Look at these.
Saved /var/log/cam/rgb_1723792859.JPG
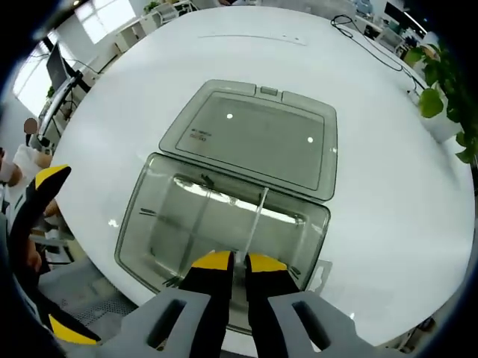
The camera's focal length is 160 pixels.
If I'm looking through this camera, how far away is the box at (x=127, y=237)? ~11.7 centimetres
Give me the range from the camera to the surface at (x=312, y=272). ~8.9 centimetres
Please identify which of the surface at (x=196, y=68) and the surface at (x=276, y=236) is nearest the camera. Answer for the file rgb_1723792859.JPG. the surface at (x=276, y=236)
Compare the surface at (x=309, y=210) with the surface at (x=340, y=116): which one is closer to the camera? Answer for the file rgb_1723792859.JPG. the surface at (x=309, y=210)
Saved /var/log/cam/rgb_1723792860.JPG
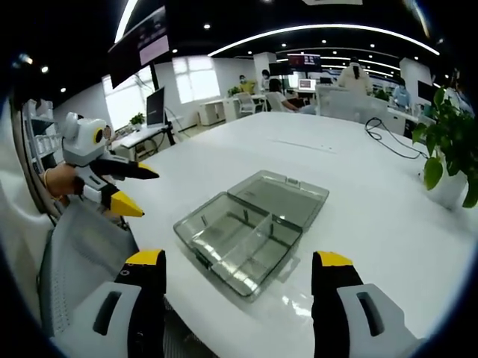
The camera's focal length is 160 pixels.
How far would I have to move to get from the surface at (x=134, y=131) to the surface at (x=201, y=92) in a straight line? ~303.5 centimetres
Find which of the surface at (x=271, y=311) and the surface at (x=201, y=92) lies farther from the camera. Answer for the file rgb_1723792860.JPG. the surface at (x=201, y=92)
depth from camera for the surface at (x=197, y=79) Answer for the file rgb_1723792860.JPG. ~432.2 centimetres
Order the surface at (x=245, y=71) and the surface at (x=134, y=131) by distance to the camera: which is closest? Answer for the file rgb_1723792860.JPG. the surface at (x=134, y=131)
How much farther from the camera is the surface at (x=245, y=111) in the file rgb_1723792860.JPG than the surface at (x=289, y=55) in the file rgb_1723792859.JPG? 325.7 centimetres
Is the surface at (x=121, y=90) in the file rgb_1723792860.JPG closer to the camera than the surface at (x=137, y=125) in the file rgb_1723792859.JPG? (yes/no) no
